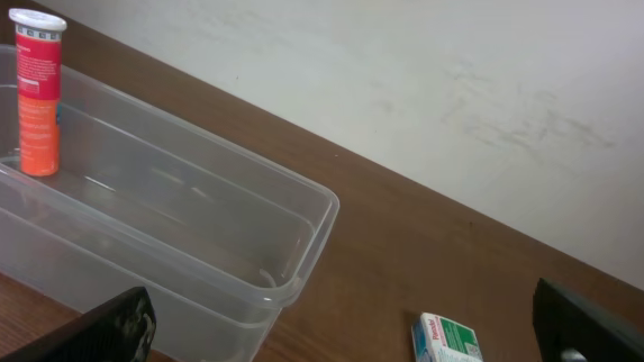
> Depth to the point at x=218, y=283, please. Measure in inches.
7.6 in.
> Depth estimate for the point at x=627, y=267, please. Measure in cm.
61.3 cm.
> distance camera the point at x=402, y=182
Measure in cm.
61.3 cm.
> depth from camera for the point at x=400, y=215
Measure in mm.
517 mm.
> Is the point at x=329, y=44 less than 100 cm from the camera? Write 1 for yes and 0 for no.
1
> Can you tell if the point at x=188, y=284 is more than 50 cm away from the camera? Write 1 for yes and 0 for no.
0
